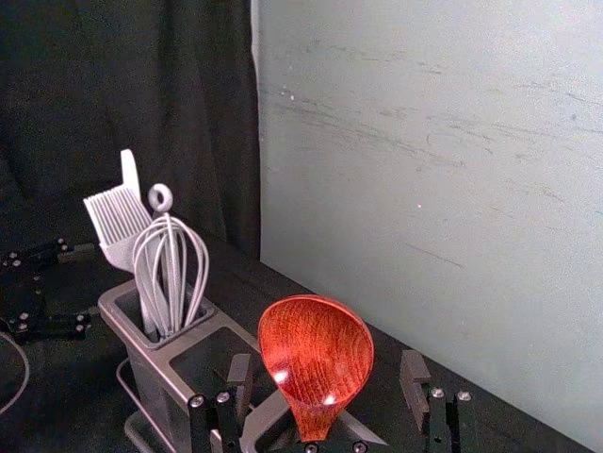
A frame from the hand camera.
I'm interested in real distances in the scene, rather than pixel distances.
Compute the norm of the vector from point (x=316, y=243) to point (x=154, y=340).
~26.9 inches
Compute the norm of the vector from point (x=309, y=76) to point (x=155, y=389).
~25.9 inches
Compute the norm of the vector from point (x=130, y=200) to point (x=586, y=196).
~24.1 inches
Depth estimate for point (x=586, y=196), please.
~21.3 inches
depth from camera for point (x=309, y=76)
~29.8 inches
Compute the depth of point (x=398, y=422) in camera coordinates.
~15.1 inches
